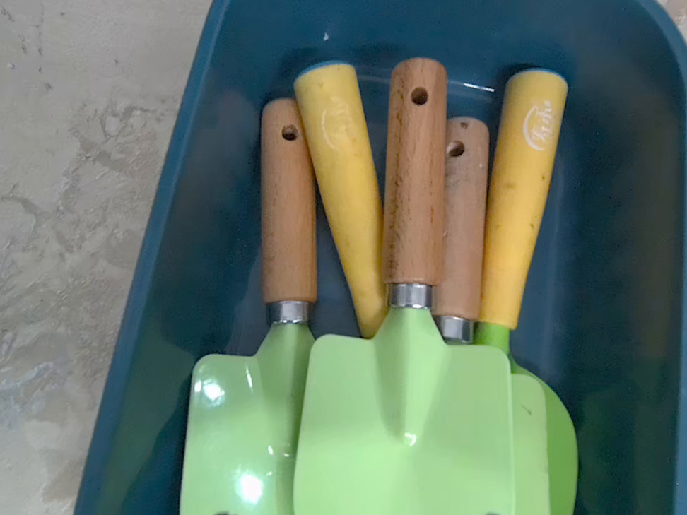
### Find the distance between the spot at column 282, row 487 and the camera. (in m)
Close to 0.159 m.

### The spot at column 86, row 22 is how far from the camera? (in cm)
23.7 cm, roughly.

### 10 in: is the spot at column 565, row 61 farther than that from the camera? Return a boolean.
false

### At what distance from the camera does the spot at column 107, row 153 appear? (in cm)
About 22.2 cm.

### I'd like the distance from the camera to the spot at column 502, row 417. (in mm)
I'd estimate 153 mm.

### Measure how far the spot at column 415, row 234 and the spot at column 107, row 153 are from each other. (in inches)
5.8 in or so.

